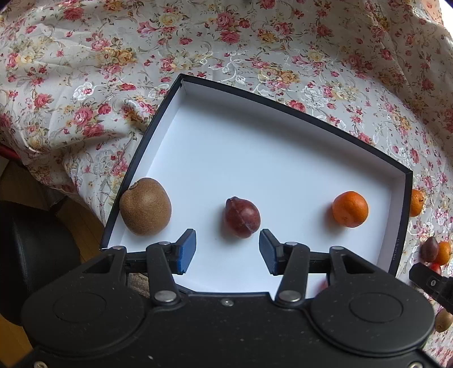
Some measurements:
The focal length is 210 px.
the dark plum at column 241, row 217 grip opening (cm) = 3.8
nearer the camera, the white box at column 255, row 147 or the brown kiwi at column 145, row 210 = brown kiwi
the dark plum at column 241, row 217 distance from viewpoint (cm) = 19.8
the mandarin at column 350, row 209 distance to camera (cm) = 19.7
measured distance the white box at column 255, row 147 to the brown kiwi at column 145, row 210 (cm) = 14.1
